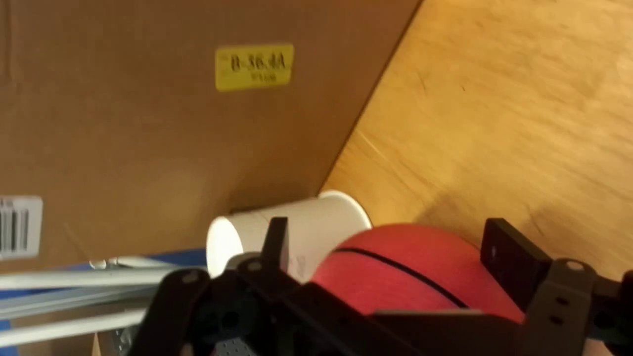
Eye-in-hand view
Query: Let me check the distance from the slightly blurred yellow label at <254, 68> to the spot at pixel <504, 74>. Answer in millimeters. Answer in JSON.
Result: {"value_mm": 144}
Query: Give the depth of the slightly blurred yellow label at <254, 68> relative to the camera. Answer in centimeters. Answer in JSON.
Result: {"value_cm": 21.0}
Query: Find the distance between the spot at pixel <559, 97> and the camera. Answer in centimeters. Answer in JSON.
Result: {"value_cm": 18.7}
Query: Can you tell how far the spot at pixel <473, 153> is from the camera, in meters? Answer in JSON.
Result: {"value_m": 0.224}
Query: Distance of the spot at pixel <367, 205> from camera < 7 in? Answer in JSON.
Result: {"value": false}
